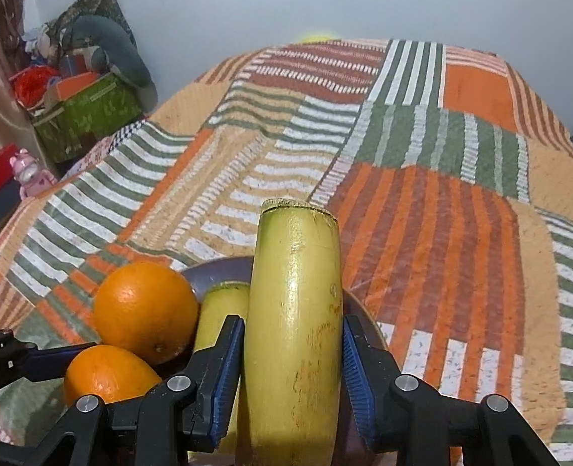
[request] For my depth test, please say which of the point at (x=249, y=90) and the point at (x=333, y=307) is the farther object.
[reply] point at (x=249, y=90)
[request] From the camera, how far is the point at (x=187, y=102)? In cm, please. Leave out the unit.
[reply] 43.7
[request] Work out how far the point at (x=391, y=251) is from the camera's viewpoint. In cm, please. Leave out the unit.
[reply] 21.6
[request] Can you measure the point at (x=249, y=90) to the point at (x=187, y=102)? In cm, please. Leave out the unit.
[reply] 10.5
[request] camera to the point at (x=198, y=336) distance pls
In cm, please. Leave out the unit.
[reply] 16.7
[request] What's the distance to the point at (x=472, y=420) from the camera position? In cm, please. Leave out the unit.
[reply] 5.8
